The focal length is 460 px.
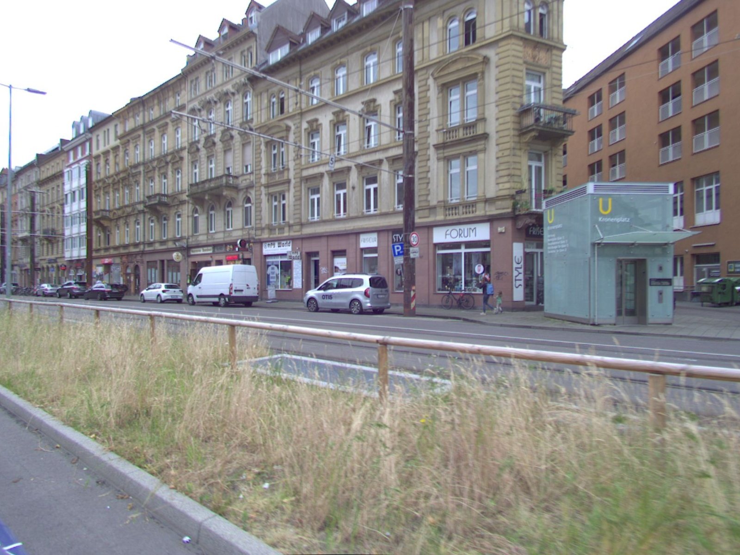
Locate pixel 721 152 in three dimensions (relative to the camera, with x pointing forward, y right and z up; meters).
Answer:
(26.81, 19.37, 6.70)

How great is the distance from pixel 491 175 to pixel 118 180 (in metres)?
41.5

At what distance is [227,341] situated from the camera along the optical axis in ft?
24.8

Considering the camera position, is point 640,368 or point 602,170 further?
point 602,170

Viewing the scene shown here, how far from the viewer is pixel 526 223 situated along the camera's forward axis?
66.9 ft

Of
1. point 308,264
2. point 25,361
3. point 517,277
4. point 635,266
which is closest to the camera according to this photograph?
point 25,361

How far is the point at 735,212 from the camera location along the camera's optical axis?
26.0 meters

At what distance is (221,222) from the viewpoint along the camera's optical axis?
35142 millimetres

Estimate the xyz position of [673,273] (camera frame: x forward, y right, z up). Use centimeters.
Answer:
(1550, 973, 13)

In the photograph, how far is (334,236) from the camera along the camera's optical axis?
90.0ft

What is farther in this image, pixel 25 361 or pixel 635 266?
pixel 635 266

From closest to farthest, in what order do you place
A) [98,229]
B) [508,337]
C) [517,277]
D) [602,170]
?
[508,337]
[517,277]
[602,170]
[98,229]

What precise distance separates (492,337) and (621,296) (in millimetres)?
6714

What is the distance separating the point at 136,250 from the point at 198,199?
12.3 meters

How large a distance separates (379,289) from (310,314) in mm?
3246

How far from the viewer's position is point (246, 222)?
3364 cm

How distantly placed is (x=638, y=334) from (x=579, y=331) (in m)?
1.46

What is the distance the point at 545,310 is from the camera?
1815cm

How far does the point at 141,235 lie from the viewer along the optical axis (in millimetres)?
43586

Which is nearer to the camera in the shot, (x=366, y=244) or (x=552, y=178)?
(x=552, y=178)

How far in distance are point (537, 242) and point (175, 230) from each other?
30832 mm

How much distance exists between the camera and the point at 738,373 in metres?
7.21

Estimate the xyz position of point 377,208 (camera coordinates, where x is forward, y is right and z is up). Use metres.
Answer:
(29.32, 0.45, 4.26)
